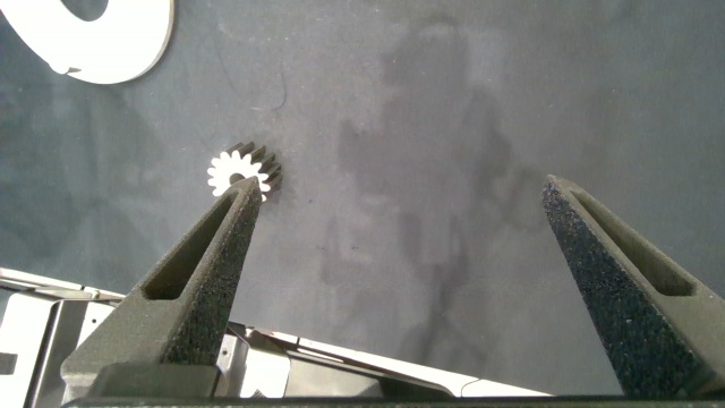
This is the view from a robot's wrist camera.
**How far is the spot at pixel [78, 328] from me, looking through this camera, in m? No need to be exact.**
0.49 metres

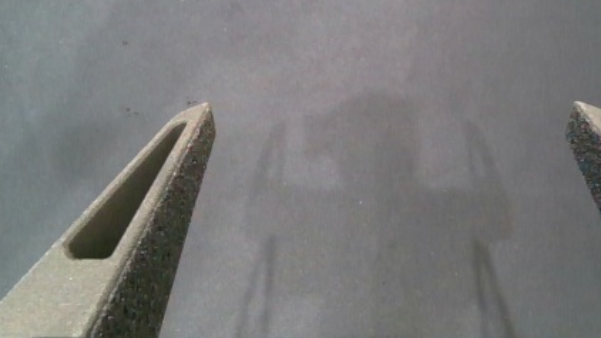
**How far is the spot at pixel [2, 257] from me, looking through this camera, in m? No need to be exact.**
0.24 metres

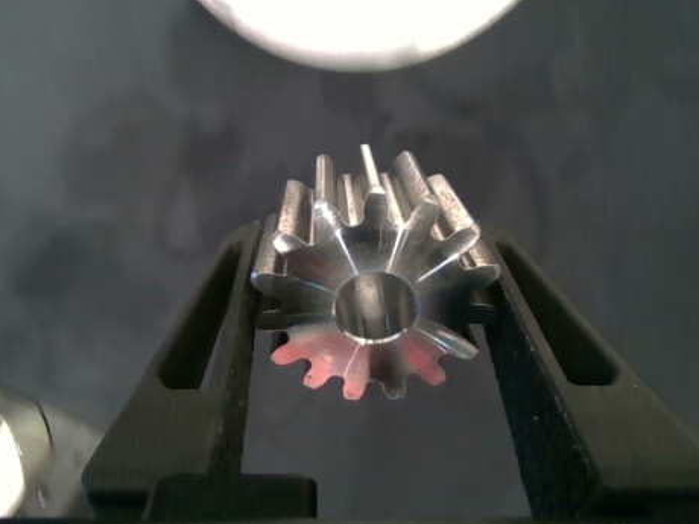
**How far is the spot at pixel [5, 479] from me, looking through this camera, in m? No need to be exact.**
0.34 metres

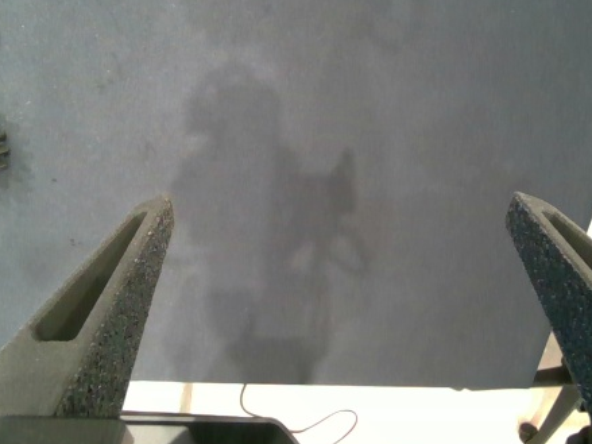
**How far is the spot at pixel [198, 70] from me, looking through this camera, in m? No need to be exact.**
0.29 metres

